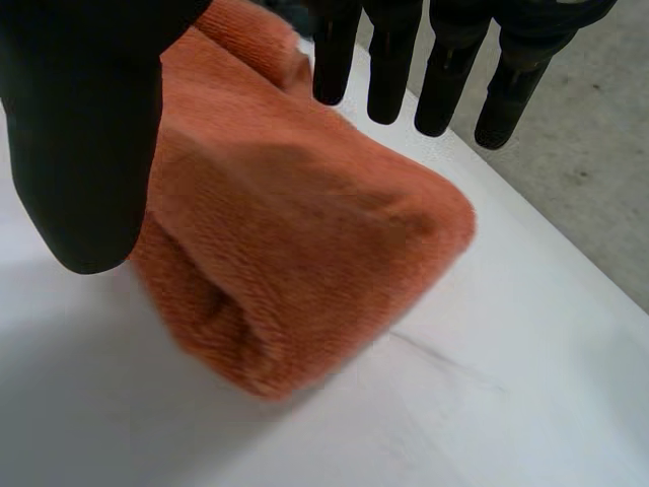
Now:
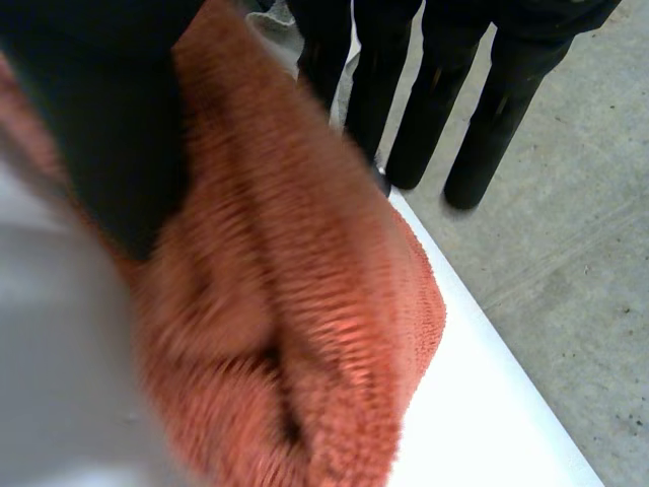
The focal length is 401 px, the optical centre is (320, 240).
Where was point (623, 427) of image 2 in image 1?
[570, 182]
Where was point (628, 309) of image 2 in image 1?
[566, 79]
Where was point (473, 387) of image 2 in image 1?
[413, 160]
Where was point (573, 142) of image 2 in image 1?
out of view
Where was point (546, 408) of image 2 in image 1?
[506, 186]
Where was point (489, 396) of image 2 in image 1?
[431, 167]
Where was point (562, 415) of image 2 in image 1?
[523, 189]
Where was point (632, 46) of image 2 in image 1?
out of view
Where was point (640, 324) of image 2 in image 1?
[577, 88]
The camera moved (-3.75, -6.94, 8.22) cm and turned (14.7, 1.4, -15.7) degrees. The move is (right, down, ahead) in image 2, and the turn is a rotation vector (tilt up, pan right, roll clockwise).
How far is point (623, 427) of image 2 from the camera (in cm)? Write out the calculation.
Match in image 1: (570, 182)
Lens distortion: small
Corrected for the turn = (570, 182) rotated by (-14.7, -1.4, 15.7) degrees = (553, 353)
Parallax in y = 353 - 427 = -74 px
Pixels from centre = 353 - 240 = 113 px
Depth = (focal length · move down - pixels from centre · move ahead) / parallax = (401 · (-6.94) - 113 · 8.22) / (-74) = (-2782.94 - 928.86) / (-74) = -3711.8 / (-74) = 50.2 cm
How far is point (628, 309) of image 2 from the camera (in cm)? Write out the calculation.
Match in image 1: (566, 79)
Lens distortion: small
Corrected for the turn = (566, 79) rotated by (-14.7, -1.4, 15.7) degrees = (561, 255)
Parallax in x = 561 - 628 = -67 px
Pixels from centre = 561 - 320 = 241 px
Depth = (focal length · move right - pixels from centre · move ahead) / parallax = (401 · (-3.75) - 241 · 8.22) / (-67) = (-1503.75 - 1981.02) / (-67) = -3484.77 / (-67) = 52.0 cm
